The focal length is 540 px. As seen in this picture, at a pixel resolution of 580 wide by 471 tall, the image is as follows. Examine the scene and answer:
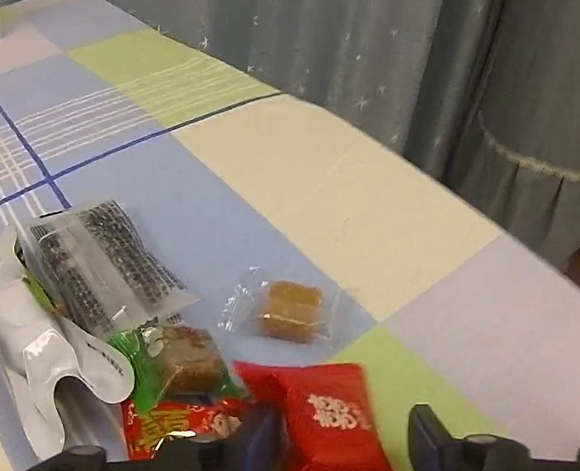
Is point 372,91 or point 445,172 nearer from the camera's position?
point 372,91

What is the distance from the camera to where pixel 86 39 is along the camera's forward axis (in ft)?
1.387

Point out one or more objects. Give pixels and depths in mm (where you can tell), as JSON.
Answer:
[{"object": "red pillow packet", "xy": [337, 433], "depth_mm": 137}, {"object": "checked tablecloth", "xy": [417, 205], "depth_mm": 276}, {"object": "clear-wrapped brown sweet", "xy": [291, 308]}, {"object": "white pouch", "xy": [35, 341], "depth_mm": 164}, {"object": "green-wrapped brown cake", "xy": [179, 357], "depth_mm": 169}, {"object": "clear black-seed packet", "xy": [106, 262]}]

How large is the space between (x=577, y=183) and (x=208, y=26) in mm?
893

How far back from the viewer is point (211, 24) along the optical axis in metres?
0.814

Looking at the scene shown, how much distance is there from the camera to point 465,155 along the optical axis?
1.347 m

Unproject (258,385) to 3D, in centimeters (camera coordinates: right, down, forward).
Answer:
(-1.0, 4.3, 15.2)

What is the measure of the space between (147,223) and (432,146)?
1227 millimetres

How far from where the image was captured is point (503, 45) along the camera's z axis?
3.722ft

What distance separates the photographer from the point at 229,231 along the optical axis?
0.815ft

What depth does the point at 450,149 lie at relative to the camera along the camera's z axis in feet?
4.568

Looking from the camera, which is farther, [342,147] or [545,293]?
[342,147]

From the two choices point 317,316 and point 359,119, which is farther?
point 359,119

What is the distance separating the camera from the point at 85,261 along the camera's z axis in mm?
198

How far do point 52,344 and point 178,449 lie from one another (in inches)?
3.61

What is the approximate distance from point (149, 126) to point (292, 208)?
11.2 centimetres

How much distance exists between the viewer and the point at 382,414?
0.180 metres

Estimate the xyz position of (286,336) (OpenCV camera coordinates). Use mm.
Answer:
(-1, 38, 203)
